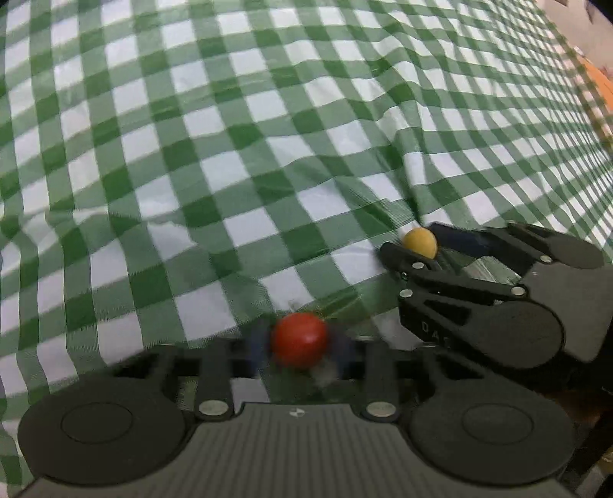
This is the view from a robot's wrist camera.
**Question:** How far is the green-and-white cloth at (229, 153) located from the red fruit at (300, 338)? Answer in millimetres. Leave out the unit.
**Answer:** 170

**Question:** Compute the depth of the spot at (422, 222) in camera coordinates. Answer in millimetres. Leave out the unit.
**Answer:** 221

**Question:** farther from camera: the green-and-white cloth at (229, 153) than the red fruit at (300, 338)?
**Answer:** Yes.

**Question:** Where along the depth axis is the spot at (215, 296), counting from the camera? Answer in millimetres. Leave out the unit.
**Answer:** 175

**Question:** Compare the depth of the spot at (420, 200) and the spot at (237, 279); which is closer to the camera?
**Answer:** spot at (237, 279)

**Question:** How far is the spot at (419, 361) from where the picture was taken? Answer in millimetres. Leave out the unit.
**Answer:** 84

